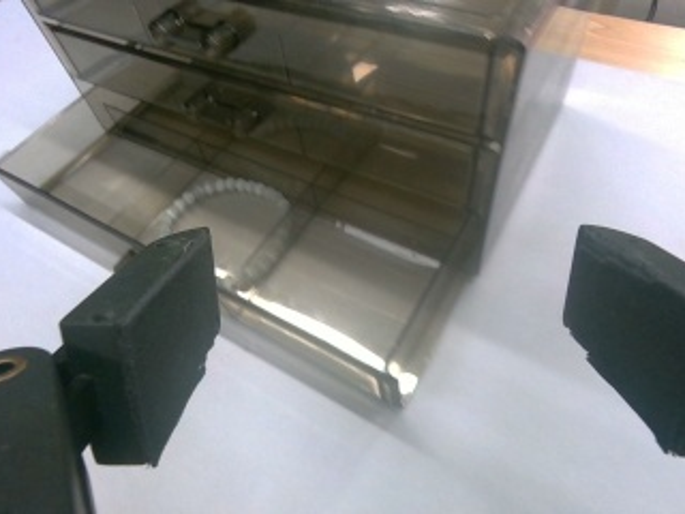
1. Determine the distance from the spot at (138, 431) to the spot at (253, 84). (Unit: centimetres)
14.4 centimetres
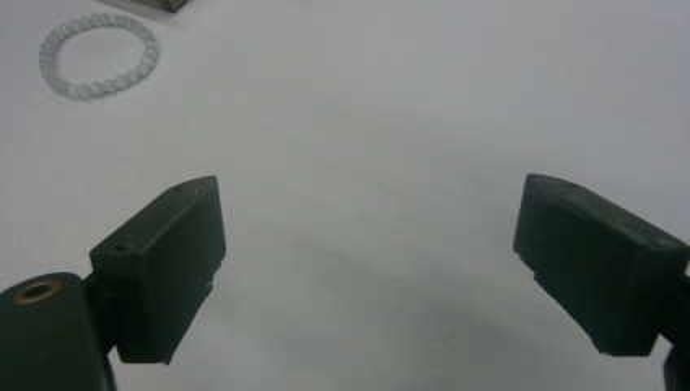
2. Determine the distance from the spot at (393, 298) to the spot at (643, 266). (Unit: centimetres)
7.7 centimetres
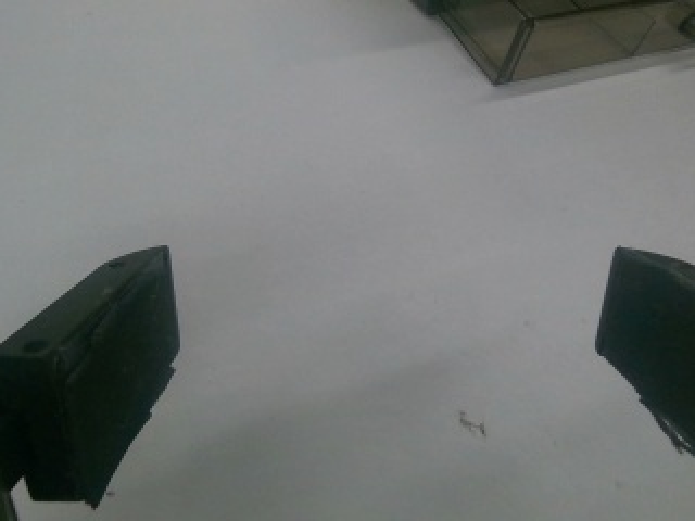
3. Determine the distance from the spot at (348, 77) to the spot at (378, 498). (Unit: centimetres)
16.8 centimetres
